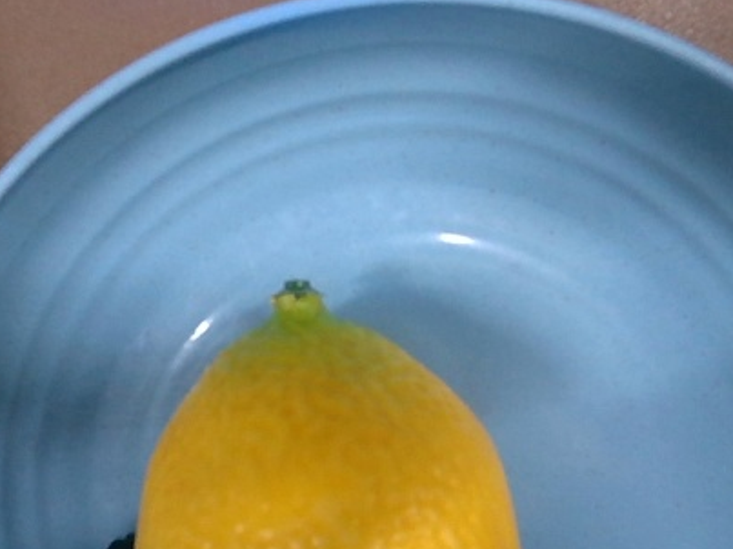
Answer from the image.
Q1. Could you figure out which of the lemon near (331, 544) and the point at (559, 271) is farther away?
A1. The point at (559, 271).

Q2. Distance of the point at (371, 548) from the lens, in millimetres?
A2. 86 millimetres.

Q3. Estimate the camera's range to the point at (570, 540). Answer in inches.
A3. 5.4 inches.

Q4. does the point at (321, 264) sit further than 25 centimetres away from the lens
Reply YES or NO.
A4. NO.

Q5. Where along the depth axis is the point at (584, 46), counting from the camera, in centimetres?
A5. 11.2 centimetres.

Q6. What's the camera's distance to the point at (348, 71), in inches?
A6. 4.8 inches.

